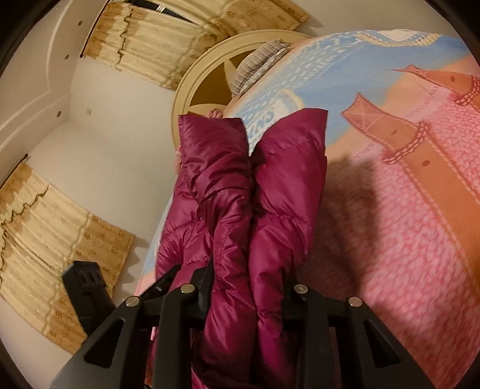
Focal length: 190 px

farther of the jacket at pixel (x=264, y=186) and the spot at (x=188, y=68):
the spot at (x=188, y=68)
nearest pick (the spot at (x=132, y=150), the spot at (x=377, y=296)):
the spot at (x=377, y=296)
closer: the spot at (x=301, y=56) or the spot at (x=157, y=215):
the spot at (x=301, y=56)
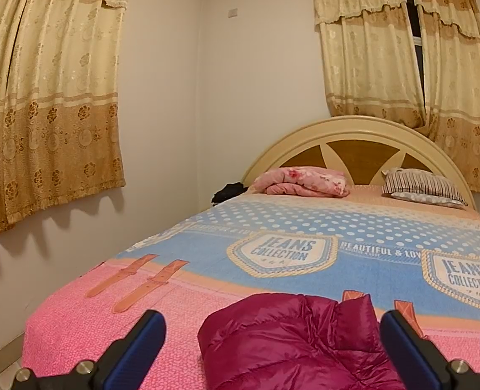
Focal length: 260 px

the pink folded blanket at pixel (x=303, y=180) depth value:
1.45 m
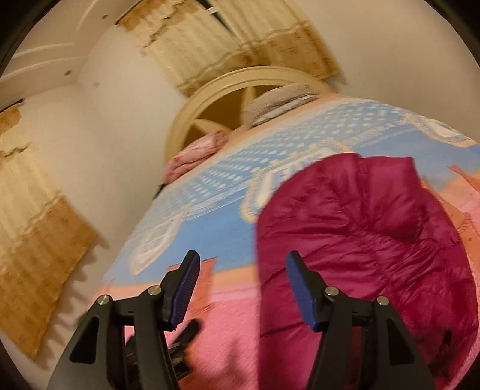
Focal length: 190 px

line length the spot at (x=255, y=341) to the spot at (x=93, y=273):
1.73 m
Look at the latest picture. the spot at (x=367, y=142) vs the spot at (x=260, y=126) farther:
the spot at (x=260, y=126)
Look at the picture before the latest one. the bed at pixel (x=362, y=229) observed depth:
0.89 m
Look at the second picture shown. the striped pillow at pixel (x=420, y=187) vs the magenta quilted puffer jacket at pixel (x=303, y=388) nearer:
the magenta quilted puffer jacket
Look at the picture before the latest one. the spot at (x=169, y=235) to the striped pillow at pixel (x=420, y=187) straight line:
1.49 m
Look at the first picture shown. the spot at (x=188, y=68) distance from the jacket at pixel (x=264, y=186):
1.86 m
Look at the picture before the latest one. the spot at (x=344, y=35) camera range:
1.64 m
